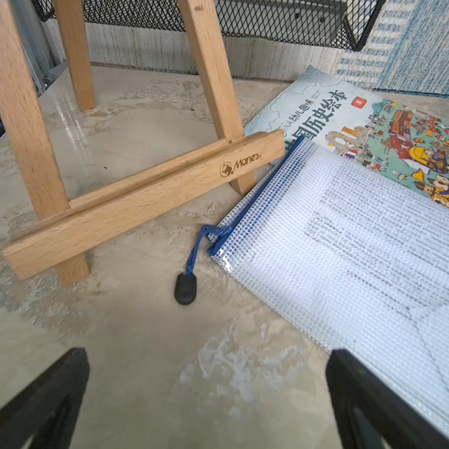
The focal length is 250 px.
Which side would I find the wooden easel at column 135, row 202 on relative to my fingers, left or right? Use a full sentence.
To center on the wooden easel at column 135, row 202, the arm must translate left.
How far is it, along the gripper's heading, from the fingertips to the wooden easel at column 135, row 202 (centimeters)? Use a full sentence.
Ignoring sideways offset, the wooden easel at column 135, row 202 is ahead of the fingertips along the approach axis by 7.0 cm.
